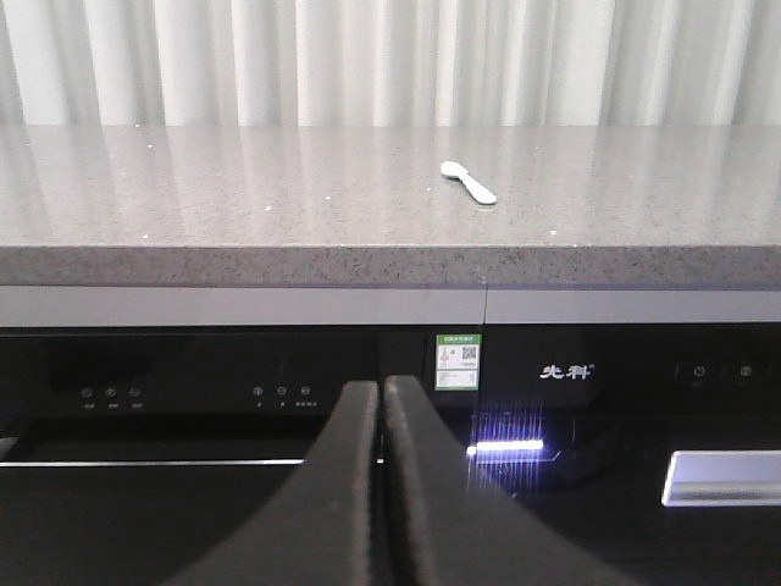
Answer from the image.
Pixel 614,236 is 0.0 cm above the work surface.
